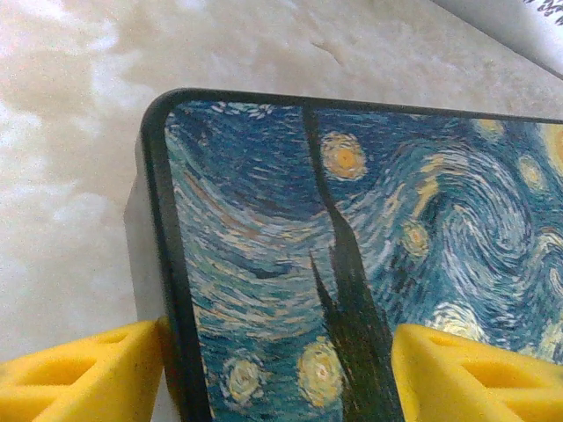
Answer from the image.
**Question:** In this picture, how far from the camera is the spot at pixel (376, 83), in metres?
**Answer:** approx. 0.262 m

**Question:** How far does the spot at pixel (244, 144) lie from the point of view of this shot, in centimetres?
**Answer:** approx. 9.5 cm

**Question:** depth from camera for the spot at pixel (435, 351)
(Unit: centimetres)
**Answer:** approx. 7.4 cm

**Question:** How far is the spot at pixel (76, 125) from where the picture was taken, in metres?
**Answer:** approx. 0.156 m

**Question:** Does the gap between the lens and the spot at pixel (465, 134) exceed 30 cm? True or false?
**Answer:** false

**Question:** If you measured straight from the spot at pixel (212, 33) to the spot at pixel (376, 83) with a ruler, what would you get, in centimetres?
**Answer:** approx. 12.9 cm

